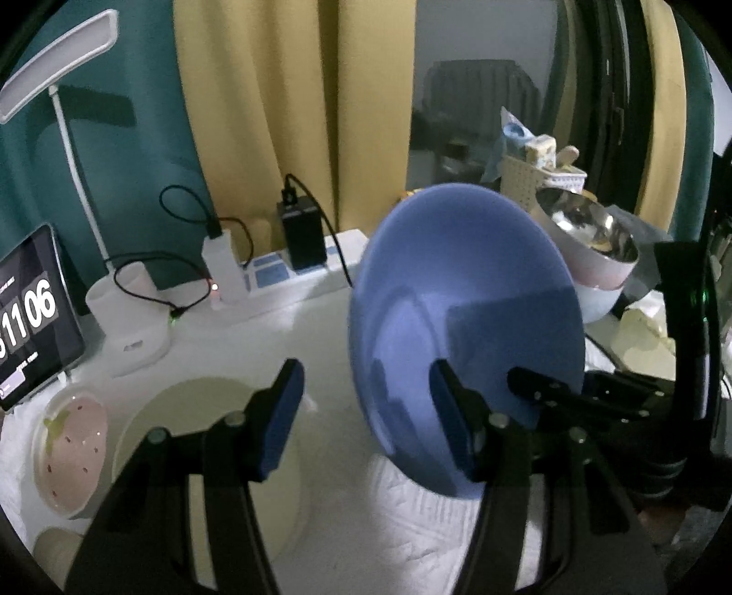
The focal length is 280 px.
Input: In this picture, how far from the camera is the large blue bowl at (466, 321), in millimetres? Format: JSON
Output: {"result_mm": 195}
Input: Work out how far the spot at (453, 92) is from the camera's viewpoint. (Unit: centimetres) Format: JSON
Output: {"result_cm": 48.5}
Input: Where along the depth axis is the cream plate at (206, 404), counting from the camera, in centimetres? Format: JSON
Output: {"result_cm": 13.4}
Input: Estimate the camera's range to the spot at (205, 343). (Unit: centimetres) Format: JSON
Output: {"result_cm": 24.4}
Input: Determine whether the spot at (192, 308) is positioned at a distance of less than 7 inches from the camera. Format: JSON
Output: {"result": false}
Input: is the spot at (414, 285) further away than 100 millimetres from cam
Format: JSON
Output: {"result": true}
